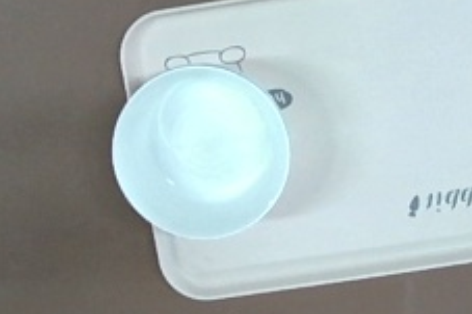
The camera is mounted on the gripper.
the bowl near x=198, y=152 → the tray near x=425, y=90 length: 16.9 centimetres.
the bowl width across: 12.1 centimetres.
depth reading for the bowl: 57.9 centimetres.
